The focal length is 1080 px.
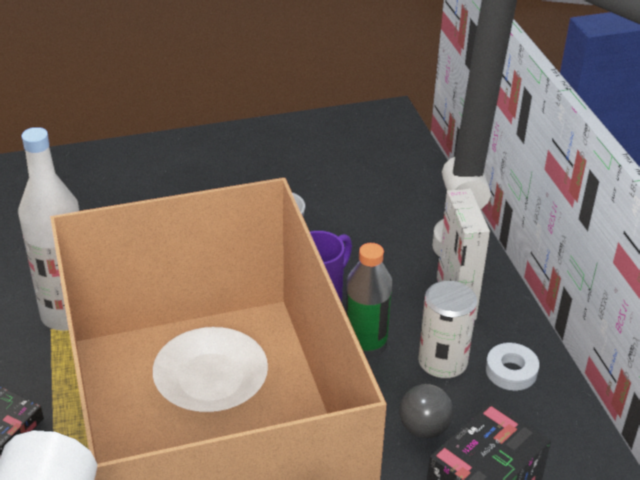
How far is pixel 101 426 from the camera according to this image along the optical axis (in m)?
1.36

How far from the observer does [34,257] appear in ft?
4.62

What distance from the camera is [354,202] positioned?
1.72 meters

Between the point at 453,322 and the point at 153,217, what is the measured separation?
40.3cm

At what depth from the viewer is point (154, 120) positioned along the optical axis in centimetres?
319.0

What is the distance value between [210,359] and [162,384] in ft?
0.27

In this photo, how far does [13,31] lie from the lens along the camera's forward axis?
357.6cm

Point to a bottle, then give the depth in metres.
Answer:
(39, 226), 1.369 metres

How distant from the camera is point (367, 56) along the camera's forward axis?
3.49 m

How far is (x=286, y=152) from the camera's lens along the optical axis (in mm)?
1819

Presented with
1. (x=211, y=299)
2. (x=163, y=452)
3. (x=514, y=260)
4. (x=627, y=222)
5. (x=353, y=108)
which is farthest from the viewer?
(x=353, y=108)

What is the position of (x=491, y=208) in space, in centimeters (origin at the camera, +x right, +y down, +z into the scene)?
(28.9, -5.3, 181.5)

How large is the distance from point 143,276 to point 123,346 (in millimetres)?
107

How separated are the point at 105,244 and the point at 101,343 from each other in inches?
6.42

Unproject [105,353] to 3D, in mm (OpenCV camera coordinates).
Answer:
(-289, 153, 1453)

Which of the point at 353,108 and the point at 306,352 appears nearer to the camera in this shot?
the point at 306,352

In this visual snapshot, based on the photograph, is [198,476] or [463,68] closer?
[198,476]

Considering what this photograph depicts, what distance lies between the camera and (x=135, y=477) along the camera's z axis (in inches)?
41.99
